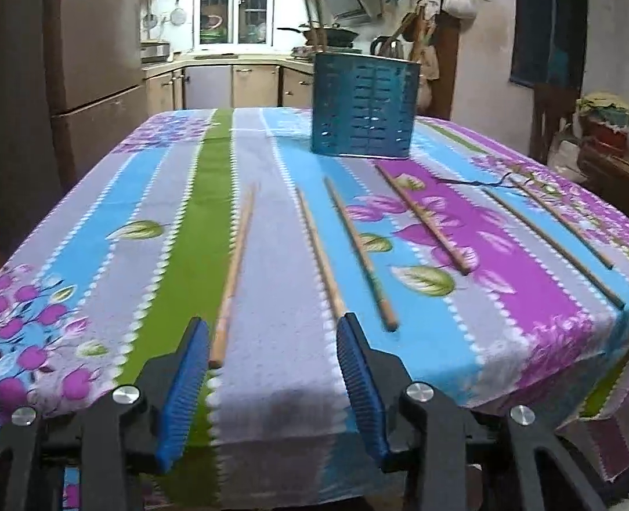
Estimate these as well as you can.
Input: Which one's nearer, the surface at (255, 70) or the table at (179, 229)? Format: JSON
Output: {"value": "table at (179, 229)"}
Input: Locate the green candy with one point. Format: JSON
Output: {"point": null}
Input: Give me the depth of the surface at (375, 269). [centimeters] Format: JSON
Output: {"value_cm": 24.1}
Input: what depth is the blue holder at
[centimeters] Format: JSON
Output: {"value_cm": 43.3}
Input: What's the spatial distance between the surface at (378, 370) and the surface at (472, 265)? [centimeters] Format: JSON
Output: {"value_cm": 19.4}
